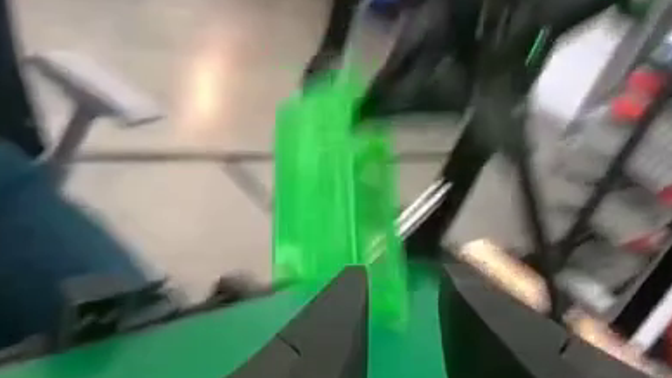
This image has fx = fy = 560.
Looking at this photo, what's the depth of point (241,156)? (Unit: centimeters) Around 225.4 centimeters.
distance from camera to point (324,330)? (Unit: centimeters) Maybe 7.5 centimeters.
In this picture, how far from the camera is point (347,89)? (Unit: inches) It's about 15.7 inches away.
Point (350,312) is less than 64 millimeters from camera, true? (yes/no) No
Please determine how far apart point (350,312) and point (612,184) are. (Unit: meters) roughly 3.009 meters
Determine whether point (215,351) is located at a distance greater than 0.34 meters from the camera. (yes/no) Yes
